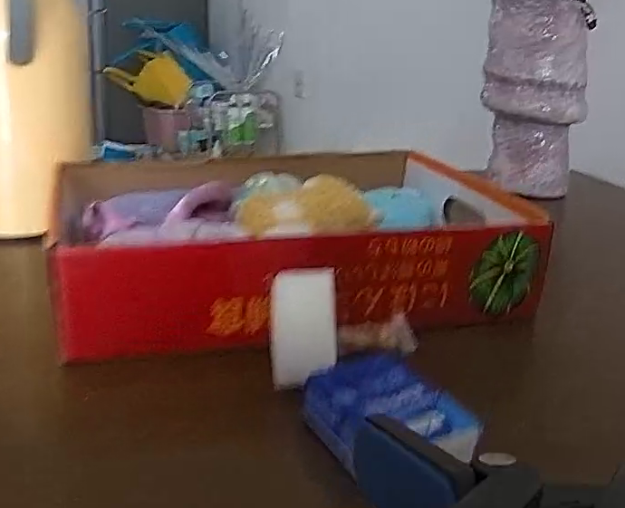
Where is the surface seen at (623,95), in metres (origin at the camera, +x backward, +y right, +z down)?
(-0.899, 0.465, -0.222)

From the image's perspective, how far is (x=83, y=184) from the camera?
21.66 inches

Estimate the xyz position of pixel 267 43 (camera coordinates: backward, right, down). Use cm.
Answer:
(-237.3, -14.2, -76.0)

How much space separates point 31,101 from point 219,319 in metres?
0.286

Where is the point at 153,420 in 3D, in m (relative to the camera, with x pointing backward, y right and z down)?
(-0.326, -0.078, 0.084)

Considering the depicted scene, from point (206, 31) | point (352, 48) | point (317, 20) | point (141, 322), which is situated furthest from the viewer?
point (206, 31)

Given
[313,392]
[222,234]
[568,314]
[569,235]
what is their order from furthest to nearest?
[569,235]
[568,314]
[222,234]
[313,392]

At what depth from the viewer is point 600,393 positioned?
0.377 m

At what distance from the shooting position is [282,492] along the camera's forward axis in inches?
11.14

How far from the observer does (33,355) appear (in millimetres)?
375

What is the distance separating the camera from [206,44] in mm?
3125

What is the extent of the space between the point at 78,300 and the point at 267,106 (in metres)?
2.024

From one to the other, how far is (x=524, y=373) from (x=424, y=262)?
0.093m

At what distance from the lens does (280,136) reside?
2.334 metres

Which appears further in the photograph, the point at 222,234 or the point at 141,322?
the point at 222,234

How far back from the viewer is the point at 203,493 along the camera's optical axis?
0.278 meters

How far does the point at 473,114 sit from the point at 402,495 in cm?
125.9

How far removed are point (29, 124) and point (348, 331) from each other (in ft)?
1.082

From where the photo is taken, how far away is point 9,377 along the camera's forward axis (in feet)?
1.146

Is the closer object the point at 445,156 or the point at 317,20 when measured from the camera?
the point at 445,156

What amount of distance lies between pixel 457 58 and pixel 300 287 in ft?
3.597

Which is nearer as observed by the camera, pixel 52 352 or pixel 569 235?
pixel 52 352

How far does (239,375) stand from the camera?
37.4cm
